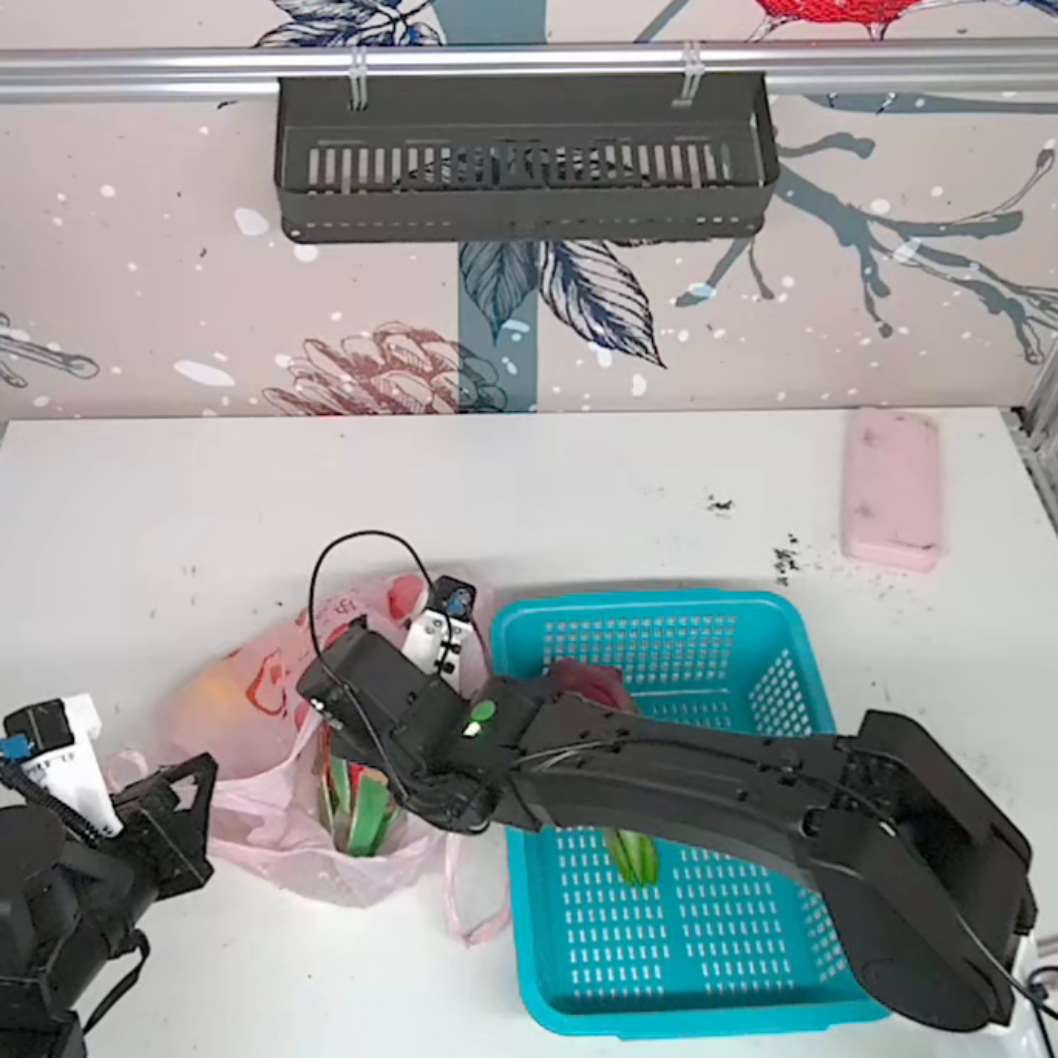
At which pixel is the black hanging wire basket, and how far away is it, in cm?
(450, 156), 110.0 cm
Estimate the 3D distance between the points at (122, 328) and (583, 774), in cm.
80.1
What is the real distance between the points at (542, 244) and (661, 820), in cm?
71.0
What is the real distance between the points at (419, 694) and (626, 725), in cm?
14.4
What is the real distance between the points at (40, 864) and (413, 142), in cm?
67.4
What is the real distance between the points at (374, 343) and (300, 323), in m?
0.085
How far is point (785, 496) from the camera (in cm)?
118.7
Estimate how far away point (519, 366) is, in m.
1.254
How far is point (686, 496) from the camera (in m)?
1.190
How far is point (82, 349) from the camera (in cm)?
123.3
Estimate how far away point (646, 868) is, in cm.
89.7
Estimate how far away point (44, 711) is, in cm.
68.2
